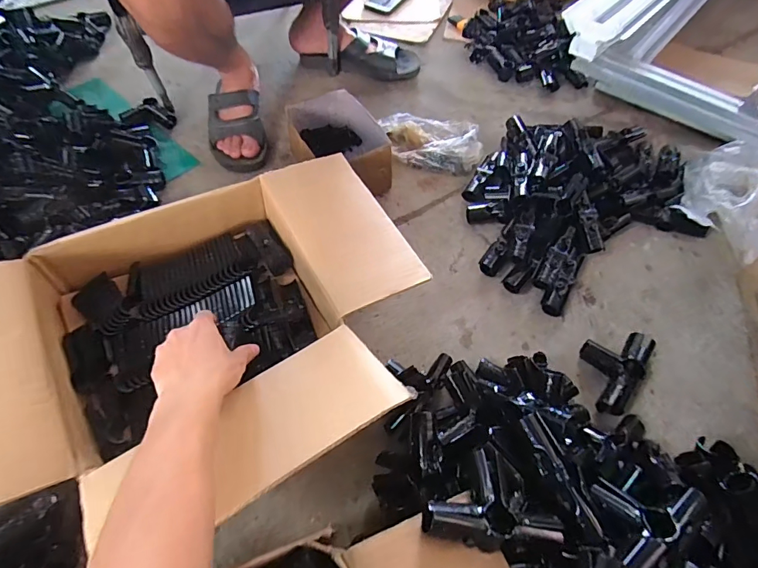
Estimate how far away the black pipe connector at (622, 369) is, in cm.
63.0
